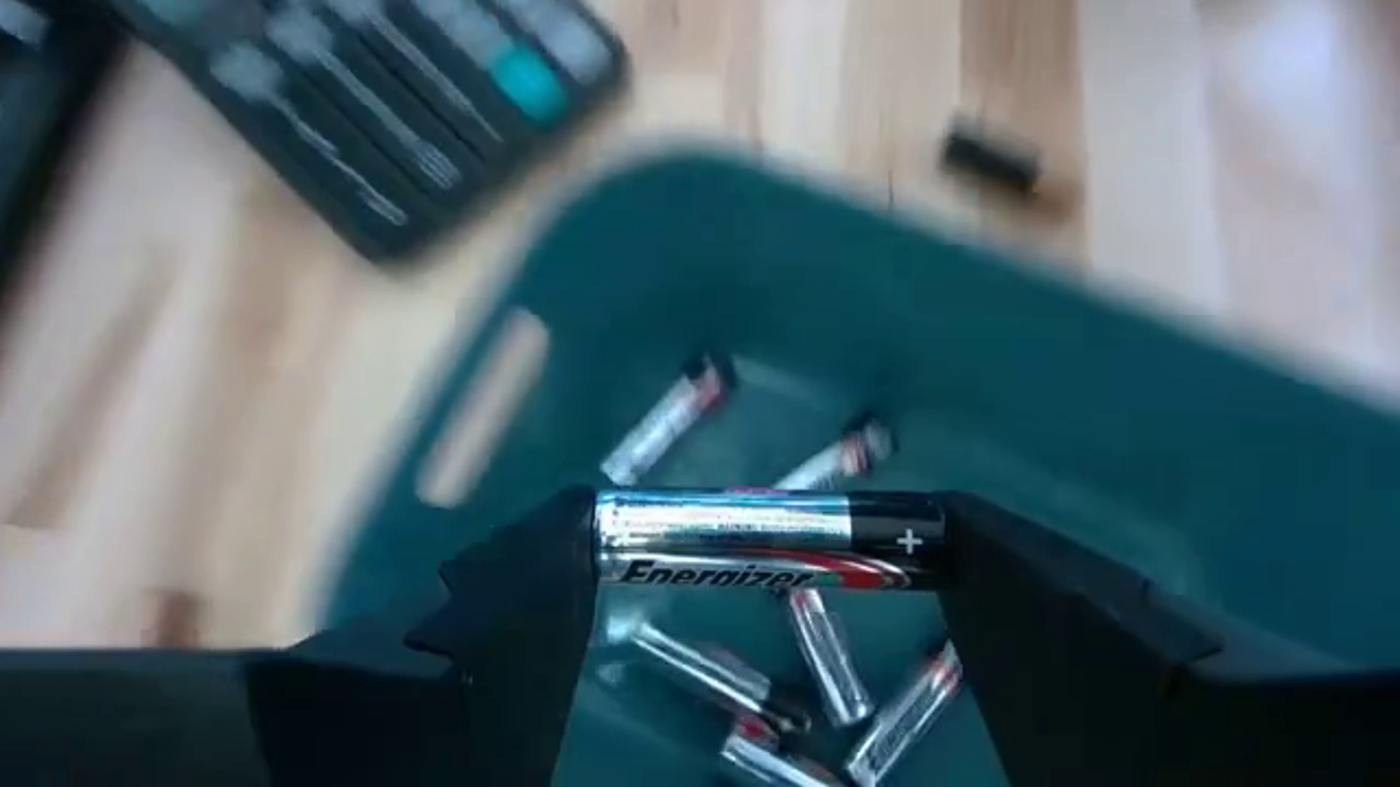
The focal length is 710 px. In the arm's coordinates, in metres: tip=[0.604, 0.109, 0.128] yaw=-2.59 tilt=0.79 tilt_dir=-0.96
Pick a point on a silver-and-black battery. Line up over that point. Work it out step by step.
Silver-and-black battery: pixel (768, 543)
Going straight down, the gripper lands at: (772, 523)
Gap right in the image ~ -0.001 m
Gap up in the image ~ -0.007 m
Image right, in the arm's axes = (cos(yaw), sin(yaw)) = (cos(-2.59), sin(-2.59)) = (-0.852, -0.524)
Image up, in the arm's axes = (-sin(yaw), cos(yaw)) = (0.524, -0.852)
Move = gap right * image right + gap up * image up = -0.001 * (-0.852, -0.524) + (-0.007) * (0.524, -0.852) = (-0.003, 0.006) m
New position = tip + move = (0.604, 0.109) + (-0.003, 0.006) = (0.601, 0.115) m
Distance to move = sqrt((-0.003)**2 + 0.006**2) = 0.007 m
Lined up before the move (within 0.02 m)? 0.007 < 0.02, so yes
